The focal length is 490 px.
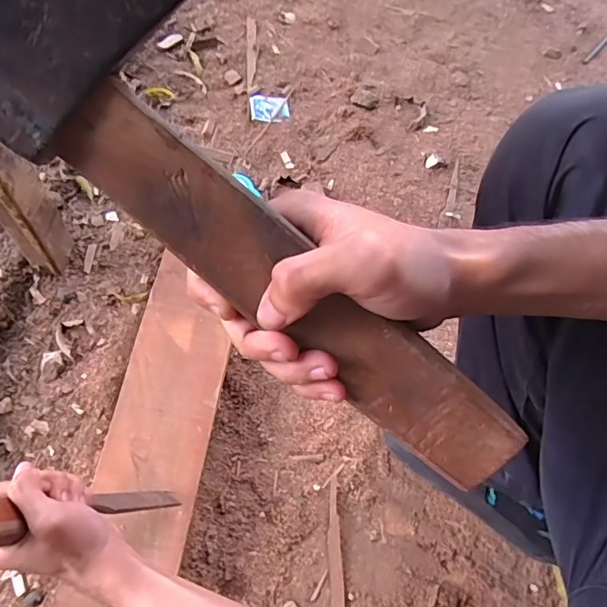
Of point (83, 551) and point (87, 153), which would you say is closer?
point (87, 153)

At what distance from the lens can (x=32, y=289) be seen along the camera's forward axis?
664mm

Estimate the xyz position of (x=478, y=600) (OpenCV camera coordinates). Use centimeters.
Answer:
(20.0, 34.1, 57.9)

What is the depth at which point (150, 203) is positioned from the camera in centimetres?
19.7

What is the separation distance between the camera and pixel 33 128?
17.4 cm

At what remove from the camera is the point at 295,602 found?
1.804 feet

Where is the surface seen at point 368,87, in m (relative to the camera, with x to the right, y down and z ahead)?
(0.116, -0.390, 0.904)

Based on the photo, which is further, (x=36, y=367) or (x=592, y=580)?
(x=36, y=367)

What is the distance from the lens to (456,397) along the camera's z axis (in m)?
0.256

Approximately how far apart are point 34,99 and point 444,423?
0.768 ft

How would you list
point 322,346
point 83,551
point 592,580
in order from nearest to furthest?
point 322,346
point 83,551
point 592,580

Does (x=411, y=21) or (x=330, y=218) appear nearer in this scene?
(x=330, y=218)

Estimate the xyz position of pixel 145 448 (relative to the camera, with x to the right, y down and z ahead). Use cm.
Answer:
(-17.9, 16.4, 54.7)

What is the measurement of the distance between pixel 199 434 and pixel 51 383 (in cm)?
22.4

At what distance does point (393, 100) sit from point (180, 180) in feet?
2.677

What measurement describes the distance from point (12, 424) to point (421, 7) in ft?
3.532

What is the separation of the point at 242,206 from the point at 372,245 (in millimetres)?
56

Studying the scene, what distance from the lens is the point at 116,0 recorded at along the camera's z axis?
17.0 centimetres

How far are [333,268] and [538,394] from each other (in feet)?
1.095

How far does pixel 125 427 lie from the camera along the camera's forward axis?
1.833 feet

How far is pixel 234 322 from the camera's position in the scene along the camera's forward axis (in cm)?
23.0

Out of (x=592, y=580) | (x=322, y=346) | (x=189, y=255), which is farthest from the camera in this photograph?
(x=592, y=580)

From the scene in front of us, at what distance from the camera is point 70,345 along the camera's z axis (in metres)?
0.641
